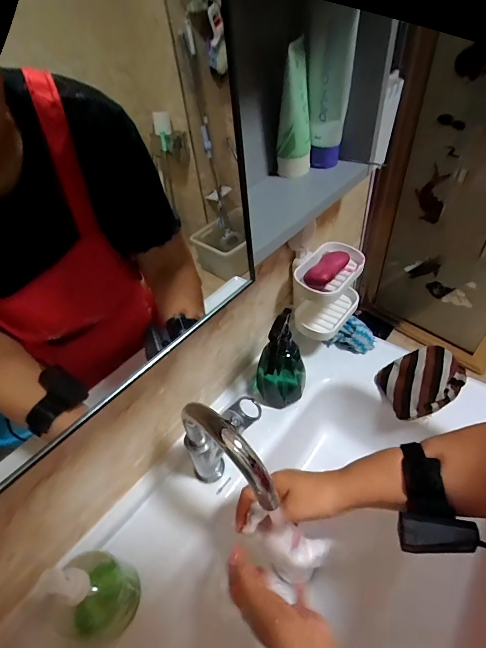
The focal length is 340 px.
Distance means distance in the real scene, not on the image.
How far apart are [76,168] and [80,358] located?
0.286 metres

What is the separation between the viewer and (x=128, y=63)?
1.245 meters

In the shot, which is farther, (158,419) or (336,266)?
(336,266)

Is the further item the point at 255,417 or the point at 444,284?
the point at 444,284

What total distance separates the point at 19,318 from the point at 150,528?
0.355 m

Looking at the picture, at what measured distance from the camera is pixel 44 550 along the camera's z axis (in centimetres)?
41.5

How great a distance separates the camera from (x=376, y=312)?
1.441 metres

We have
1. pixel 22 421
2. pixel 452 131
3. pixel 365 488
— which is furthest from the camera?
pixel 452 131

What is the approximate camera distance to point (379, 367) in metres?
0.623

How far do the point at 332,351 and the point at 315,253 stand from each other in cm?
19.3

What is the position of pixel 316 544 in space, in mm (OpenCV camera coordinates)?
(92, 276, 425)

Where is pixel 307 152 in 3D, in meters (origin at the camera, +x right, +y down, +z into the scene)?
(0.077, -0.203, 0.403)

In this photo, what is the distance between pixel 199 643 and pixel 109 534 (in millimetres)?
201

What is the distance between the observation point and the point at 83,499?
442 millimetres

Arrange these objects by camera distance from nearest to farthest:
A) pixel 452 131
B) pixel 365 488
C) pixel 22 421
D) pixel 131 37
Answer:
pixel 365 488, pixel 22 421, pixel 452 131, pixel 131 37

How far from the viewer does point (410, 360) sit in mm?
587

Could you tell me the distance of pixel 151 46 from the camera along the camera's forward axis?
1.188m

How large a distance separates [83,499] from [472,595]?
0.463 meters

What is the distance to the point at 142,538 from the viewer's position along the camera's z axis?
1.572 ft

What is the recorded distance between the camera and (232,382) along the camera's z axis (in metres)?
0.606

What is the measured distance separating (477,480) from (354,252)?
1.222 ft

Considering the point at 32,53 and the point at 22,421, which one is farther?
the point at 32,53

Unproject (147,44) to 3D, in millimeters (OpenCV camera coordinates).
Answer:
(-334, -974, 1182)
